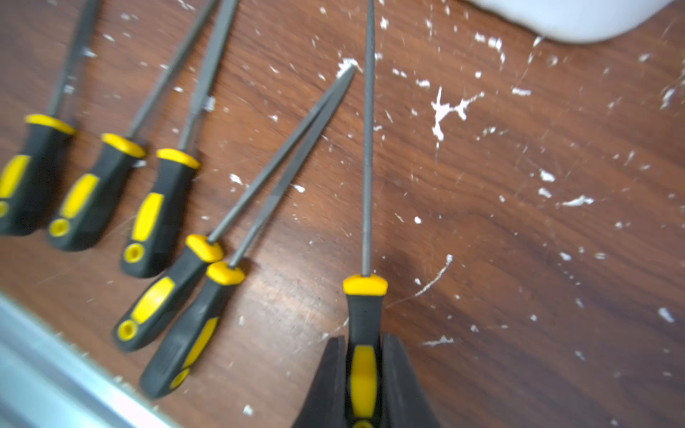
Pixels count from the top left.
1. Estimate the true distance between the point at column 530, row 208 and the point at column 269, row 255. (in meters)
0.14 m
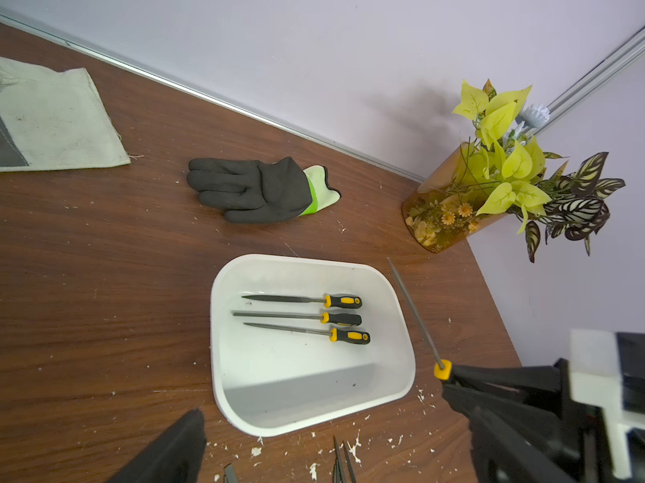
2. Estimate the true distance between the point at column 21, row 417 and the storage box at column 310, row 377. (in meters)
0.24 m
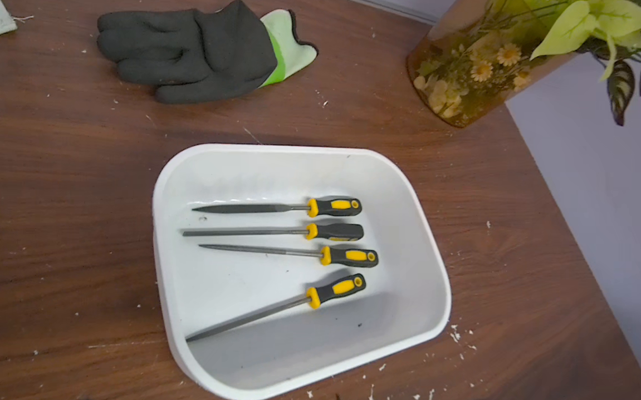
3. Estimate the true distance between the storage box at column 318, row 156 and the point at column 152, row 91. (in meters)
0.16 m
